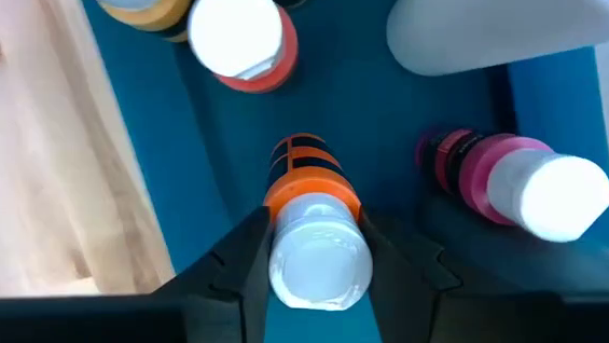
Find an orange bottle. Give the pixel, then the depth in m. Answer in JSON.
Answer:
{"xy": [310, 223], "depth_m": 0.087}

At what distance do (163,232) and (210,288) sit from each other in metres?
0.098

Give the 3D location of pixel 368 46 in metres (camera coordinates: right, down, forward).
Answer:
(0.035, -0.069, 0.196)

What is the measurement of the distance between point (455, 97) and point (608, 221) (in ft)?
0.295

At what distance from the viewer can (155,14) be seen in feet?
0.400

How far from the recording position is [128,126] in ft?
0.458

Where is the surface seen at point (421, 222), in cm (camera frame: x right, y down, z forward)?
(6.3, 2.8, 19.3)

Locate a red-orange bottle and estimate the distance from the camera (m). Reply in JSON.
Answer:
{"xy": [239, 36], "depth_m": 0.100}

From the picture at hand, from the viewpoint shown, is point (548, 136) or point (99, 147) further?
point (99, 147)

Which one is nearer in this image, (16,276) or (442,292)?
(442,292)

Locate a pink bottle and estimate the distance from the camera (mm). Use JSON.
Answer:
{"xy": [516, 178], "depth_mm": 112}

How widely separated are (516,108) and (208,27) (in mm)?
163

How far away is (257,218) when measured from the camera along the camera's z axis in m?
0.096

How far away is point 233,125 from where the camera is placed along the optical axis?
206 mm

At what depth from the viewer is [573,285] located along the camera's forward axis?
103 millimetres

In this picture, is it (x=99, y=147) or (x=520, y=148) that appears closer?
(x=520, y=148)

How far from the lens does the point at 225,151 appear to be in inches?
8.23

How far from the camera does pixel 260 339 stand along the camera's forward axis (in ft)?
0.269

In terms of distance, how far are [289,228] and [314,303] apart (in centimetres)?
2.0

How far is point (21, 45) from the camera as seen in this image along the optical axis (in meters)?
0.198
